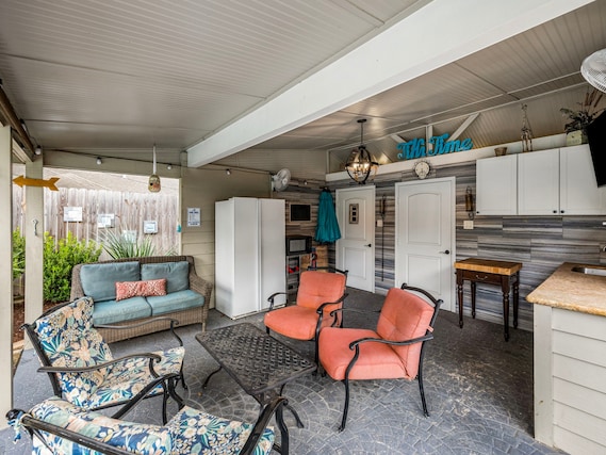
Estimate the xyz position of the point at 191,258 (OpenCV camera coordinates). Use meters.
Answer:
(-1.62, 0.45, 4.30)

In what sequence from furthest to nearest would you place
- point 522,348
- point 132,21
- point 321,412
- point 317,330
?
point 522,348 > point 317,330 > point 321,412 > point 132,21

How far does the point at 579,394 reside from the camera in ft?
5.55

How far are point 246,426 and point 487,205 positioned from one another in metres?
3.70

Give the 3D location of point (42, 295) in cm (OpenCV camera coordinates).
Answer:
(-290, 76, 331)

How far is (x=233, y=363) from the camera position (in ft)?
6.60

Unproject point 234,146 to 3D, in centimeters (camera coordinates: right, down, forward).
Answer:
(-73, -87, 316)

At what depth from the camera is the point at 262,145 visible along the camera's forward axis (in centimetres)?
491

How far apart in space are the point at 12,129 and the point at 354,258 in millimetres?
4940

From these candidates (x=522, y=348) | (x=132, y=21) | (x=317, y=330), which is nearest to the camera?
(x=132, y=21)

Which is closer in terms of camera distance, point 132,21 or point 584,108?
point 132,21

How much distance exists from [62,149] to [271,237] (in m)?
2.79

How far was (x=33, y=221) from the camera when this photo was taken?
3.21 meters

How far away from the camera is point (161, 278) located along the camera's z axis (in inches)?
153

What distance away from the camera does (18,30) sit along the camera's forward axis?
4.67 ft

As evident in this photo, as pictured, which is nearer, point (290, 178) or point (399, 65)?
point (399, 65)

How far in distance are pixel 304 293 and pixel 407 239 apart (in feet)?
7.64

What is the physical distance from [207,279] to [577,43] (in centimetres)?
478

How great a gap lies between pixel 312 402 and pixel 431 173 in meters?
3.62

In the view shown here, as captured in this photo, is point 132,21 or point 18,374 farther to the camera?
point 18,374

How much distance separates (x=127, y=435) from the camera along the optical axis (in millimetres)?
849

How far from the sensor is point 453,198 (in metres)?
4.26

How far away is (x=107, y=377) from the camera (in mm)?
1947
